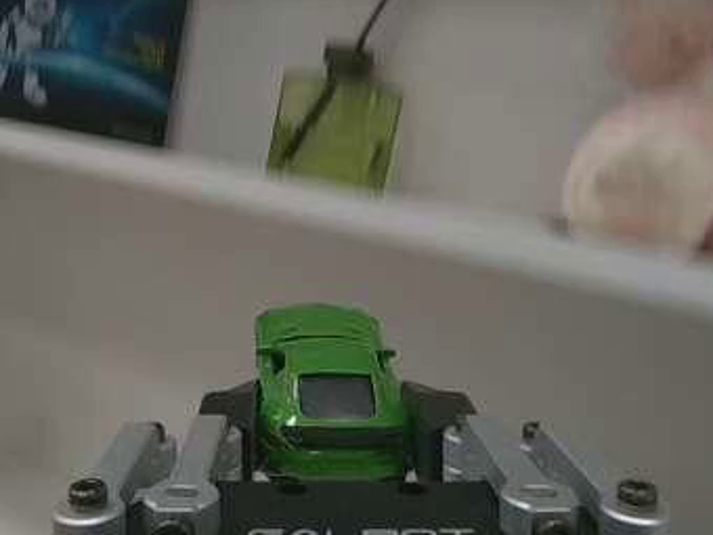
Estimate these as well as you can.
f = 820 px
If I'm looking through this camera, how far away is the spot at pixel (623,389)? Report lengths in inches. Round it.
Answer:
23
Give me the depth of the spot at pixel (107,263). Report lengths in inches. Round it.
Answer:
32
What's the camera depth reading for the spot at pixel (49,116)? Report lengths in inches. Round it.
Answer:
27
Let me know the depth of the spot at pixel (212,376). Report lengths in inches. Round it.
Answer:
29
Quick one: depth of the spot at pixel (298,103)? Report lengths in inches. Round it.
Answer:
26
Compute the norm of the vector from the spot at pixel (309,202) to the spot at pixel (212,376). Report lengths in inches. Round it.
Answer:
17
